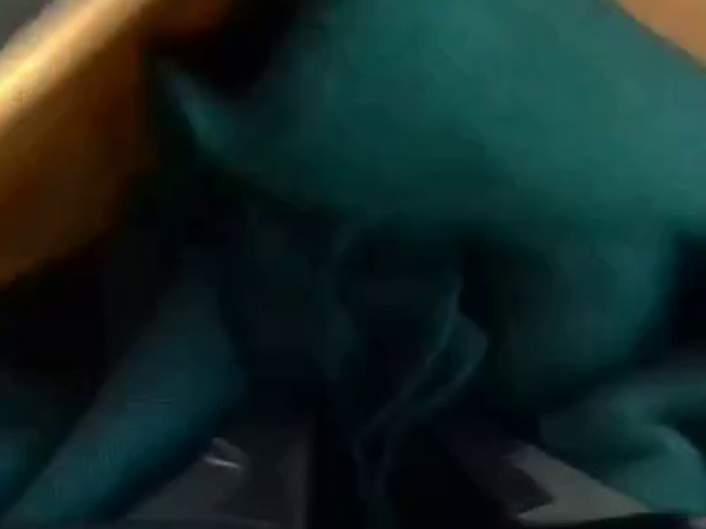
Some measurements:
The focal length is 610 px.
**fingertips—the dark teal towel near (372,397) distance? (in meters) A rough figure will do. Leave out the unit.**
0.02

